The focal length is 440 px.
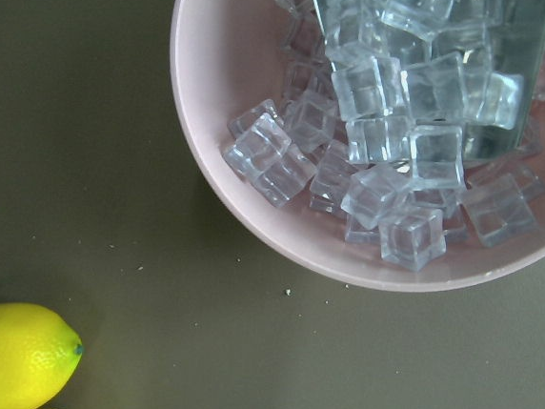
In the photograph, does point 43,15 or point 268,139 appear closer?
point 268,139

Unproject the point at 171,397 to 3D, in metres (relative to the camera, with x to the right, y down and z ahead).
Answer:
(-0.069, 0.133, 0.305)

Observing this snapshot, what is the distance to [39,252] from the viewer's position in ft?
1.020

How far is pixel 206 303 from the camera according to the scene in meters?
0.299

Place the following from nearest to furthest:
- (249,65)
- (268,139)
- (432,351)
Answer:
1. (268,139)
2. (249,65)
3. (432,351)

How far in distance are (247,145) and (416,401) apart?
0.204 metres

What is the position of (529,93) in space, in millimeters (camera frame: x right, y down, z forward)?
(111, -48, 188)

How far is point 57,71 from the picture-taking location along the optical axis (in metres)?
0.303

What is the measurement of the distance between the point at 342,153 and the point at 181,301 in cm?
15.5

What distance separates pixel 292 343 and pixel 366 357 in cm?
5.0

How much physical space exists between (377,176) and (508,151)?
0.060 m

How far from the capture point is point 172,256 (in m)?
0.300

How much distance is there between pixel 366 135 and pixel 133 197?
0.172 m

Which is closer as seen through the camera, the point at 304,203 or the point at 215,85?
the point at 215,85

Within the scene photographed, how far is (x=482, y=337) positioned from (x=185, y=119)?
22.8 centimetres

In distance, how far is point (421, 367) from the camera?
0.285 m

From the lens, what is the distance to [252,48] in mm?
251

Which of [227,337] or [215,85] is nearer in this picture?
[215,85]

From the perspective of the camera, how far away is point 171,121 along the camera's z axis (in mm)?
296

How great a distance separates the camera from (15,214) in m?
0.312

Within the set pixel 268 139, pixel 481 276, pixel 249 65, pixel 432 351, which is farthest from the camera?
pixel 432 351

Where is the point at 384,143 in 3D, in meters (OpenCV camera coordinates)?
(0.051, -0.028, 0.199)

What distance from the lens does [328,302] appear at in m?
0.290
